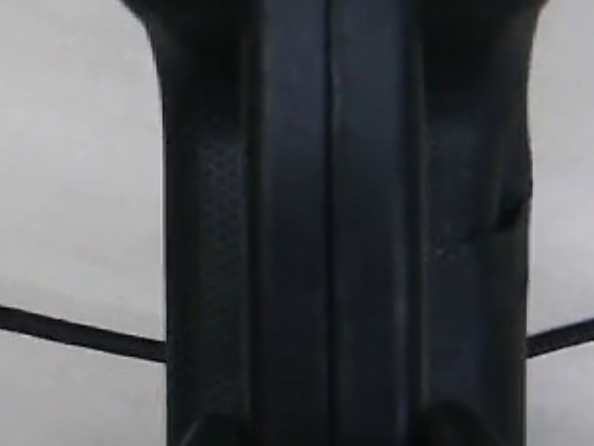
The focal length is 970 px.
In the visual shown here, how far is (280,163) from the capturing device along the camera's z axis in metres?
0.110

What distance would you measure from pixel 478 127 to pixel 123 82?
0.204 metres

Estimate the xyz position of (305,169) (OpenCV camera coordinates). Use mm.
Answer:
(1, -6, 110)

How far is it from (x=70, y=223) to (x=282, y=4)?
226mm

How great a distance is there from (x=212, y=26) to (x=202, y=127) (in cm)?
1.6

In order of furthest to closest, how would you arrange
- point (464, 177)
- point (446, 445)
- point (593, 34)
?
1. point (593, 34)
2. point (464, 177)
3. point (446, 445)

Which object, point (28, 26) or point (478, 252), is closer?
point (478, 252)

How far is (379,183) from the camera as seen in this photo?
0.360 ft

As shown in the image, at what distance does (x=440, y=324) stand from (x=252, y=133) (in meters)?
0.043

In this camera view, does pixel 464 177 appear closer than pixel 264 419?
No

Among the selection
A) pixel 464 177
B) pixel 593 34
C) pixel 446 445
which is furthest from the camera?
pixel 593 34

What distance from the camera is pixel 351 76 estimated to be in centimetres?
11.0

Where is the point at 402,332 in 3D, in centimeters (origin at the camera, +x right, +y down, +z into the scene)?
(1.2, 1.2, 10.9)

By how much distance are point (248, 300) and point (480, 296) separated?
0.042 m

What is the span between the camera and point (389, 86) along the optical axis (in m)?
0.110

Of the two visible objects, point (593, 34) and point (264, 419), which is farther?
point (593, 34)

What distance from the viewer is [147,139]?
0.321 meters

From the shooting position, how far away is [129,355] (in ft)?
1.055

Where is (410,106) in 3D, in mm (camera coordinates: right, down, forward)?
(13, -13, 111)

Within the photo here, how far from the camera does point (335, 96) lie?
0.110 m

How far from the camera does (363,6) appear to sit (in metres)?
0.111

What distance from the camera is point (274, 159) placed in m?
0.110
